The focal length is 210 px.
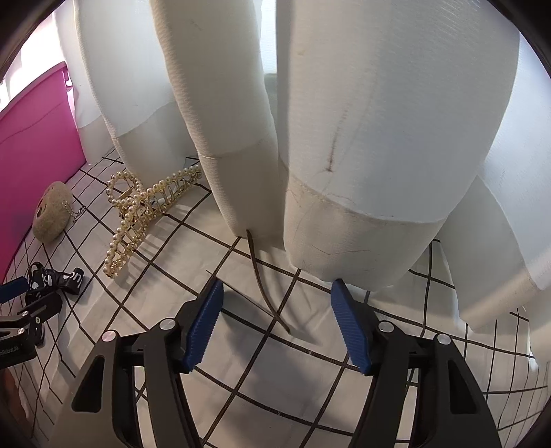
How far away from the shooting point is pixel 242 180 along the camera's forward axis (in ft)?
0.317

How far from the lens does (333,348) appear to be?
0.105 meters

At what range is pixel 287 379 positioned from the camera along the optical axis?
9.5 cm

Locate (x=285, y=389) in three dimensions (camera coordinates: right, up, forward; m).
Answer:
(0.005, -0.082, 0.091)

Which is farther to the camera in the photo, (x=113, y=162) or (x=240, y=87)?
(x=113, y=162)

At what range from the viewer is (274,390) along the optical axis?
9.1cm

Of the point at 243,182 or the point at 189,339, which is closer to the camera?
the point at 189,339

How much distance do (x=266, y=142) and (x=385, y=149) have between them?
55 millimetres

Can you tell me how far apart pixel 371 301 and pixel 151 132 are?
19.4 cm

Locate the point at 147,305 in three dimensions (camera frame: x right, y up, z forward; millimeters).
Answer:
(-84, -46, 114)

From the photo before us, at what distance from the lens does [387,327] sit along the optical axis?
0.238 feet

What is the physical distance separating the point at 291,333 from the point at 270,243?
0.200ft

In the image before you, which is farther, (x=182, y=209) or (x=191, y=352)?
(x=182, y=209)

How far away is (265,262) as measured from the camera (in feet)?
0.444

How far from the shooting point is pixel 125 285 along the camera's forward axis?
0.393ft

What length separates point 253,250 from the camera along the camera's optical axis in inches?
5.34

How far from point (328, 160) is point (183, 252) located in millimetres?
118

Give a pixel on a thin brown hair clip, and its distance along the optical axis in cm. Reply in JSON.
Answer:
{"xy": [260, 286], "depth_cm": 12.6}
